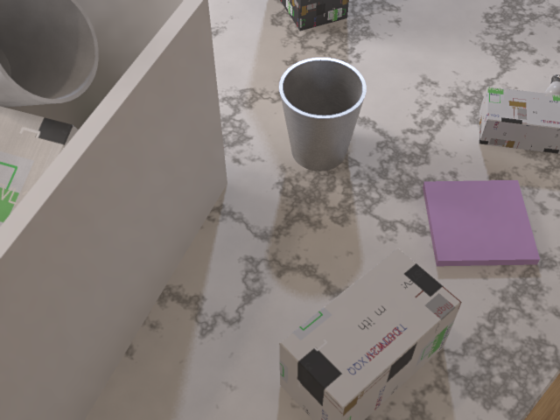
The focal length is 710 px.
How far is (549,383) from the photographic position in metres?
0.568

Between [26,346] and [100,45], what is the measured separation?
0.271 m

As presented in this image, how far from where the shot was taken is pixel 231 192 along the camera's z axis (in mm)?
687

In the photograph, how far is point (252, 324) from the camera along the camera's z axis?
23.65 inches

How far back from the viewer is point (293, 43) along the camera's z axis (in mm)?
817

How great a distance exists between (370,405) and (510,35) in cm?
49.8

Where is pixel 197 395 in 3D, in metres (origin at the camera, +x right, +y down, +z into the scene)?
(-0.066, 0.148, 0.563)

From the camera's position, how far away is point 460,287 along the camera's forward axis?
0.621 metres

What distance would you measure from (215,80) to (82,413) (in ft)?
0.933

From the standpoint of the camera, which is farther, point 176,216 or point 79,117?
point 79,117

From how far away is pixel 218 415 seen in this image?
55.3 cm

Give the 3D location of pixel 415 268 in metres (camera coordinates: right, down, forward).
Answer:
(0.104, 0.045, 0.543)

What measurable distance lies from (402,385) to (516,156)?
0.280 m

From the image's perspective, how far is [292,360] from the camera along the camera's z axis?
1.655 ft

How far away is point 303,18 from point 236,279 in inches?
13.65

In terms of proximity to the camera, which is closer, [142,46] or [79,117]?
[142,46]

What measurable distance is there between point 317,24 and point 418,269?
1.303 ft

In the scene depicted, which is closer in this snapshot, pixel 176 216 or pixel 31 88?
pixel 31 88

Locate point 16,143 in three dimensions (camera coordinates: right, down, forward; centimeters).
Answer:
(-18.6, -4.7, 49.7)

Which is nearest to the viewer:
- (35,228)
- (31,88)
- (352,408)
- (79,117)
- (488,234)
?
(35,228)

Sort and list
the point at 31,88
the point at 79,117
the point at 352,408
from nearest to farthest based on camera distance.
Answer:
the point at 352,408, the point at 31,88, the point at 79,117

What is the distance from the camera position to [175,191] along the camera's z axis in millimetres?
577

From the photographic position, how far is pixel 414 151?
716mm
